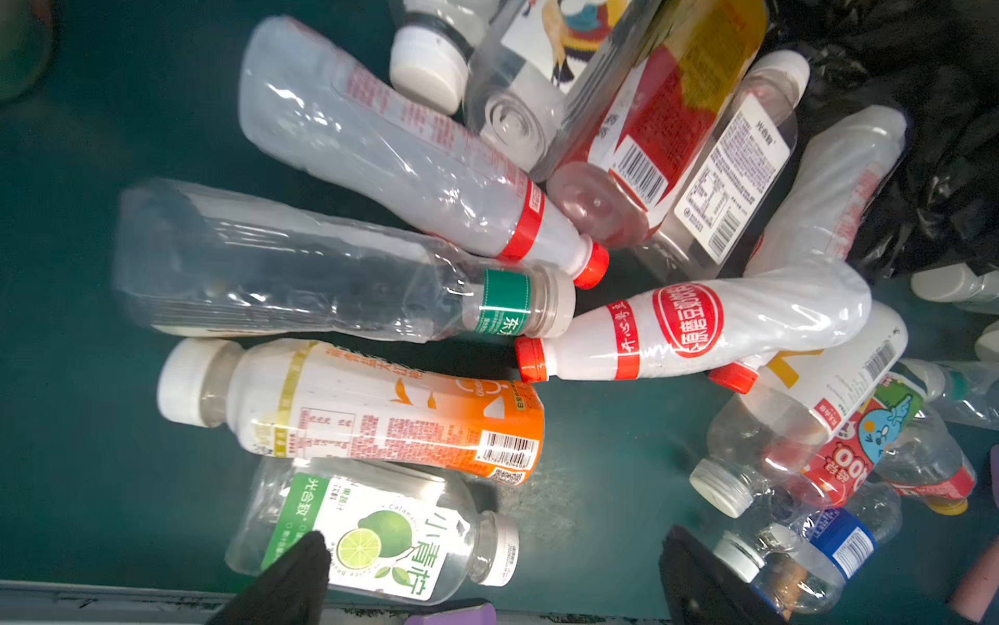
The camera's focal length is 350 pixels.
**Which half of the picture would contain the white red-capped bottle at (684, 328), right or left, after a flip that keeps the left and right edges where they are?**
Right.

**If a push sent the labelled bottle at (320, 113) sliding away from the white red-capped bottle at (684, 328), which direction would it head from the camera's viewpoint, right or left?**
Left.

